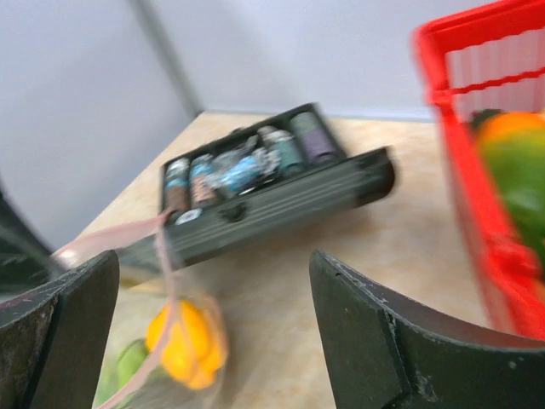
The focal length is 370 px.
Relative to the gripper, the red basket located at <501, 53> is on the right.
The gripper's remaining advance to be level with the red basket located at <501, 53> is 277 mm.
